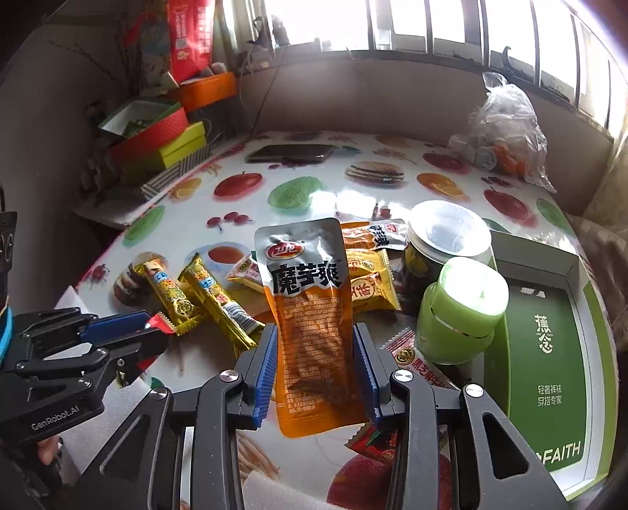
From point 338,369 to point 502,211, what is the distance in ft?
1.066

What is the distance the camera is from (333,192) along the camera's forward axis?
0.319 meters

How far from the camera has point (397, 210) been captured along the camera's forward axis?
0.277 m

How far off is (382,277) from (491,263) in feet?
0.317

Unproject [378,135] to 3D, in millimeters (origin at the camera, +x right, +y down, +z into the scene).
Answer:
(153, -309, 493)

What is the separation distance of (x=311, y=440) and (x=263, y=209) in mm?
270

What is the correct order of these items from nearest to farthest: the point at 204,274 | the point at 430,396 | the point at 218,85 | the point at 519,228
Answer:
1. the point at 430,396
2. the point at 204,274
3. the point at 519,228
4. the point at 218,85

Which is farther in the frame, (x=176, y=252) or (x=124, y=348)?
(x=176, y=252)

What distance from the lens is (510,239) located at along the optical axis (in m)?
0.177

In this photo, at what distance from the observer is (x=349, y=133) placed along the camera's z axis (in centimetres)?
51.3

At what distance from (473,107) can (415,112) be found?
0.147m

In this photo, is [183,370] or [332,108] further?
[332,108]

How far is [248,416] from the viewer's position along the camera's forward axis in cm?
6.3

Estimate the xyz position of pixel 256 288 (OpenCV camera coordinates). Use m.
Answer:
(-0.048, 0.019, 0.203)

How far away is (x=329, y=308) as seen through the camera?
0.126 meters

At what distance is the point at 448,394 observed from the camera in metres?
0.068

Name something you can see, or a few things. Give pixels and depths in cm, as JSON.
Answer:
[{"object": "orange konjac pouch", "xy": [310, 314], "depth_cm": 12.4}]

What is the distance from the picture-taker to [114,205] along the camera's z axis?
0.459m
